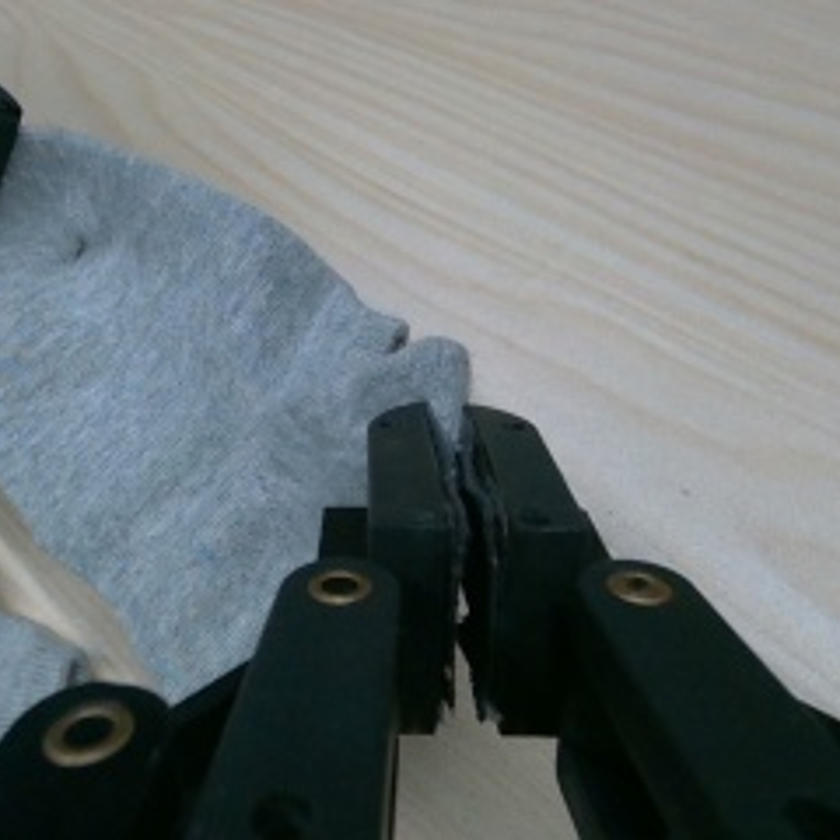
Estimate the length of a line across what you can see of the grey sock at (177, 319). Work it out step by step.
Actual size ≈ 8.1 cm
Edge pixels: (13, 498), (269, 220)
Apparent size = √((269 - 13)² + (498 - 220)²) = 378 px
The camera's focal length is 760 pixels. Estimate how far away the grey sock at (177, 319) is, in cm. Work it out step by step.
Distance = focal length × actual size / apparent size = 760 × 8.1 / 378 = 16.3 cm
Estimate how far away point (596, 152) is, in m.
0.21
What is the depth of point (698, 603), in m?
0.07
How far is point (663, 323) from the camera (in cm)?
17.8
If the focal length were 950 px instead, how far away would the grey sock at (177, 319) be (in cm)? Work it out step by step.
Distance = focal length × actual size / apparent size = 950 × 8.1 / 378 = 20.4 cm
